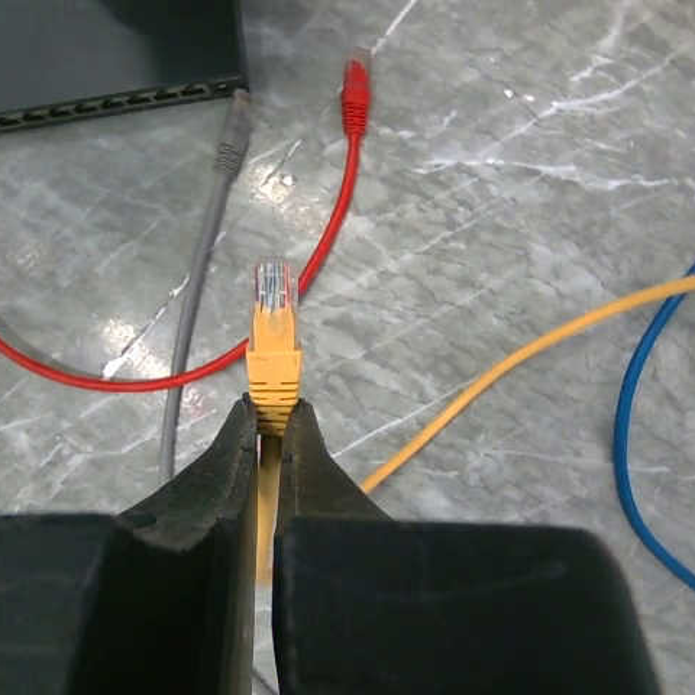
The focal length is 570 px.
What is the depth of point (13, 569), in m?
0.032
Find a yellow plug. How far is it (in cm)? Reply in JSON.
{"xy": [272, 358], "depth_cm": 13.5}
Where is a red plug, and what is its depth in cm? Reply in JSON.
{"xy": [356, 87], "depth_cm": 29.0}
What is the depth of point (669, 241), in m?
0.285
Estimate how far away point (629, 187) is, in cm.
28.6
